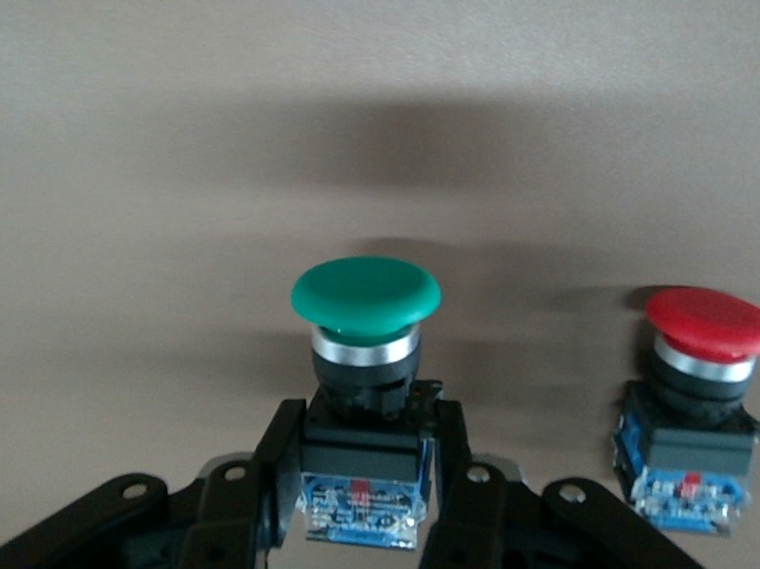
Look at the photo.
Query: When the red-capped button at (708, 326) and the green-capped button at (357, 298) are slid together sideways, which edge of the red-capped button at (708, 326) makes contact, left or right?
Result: Left
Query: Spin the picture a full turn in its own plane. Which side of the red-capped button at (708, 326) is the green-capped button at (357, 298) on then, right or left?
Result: Left
